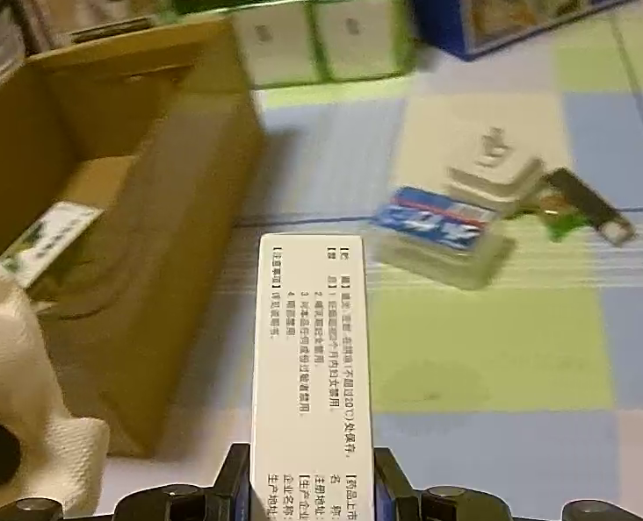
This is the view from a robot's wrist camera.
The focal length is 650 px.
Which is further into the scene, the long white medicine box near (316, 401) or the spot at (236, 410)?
spot at (236, 410)
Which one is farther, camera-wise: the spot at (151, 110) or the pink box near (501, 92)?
not in the image
